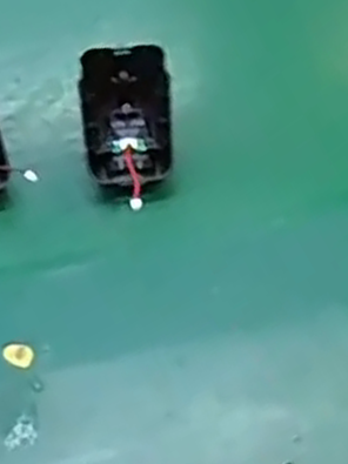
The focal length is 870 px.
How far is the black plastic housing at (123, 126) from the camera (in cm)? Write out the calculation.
Endpoints: (123, 46), (133, 193)
Real span ≈ 7.3 cm
Apparent span = √((133 - 123)² + (193 - 46)²) = 147 px
Distance from the camera = focal length × real span / apparent span = 870 × 7.3 / 147 = 43.2 cm
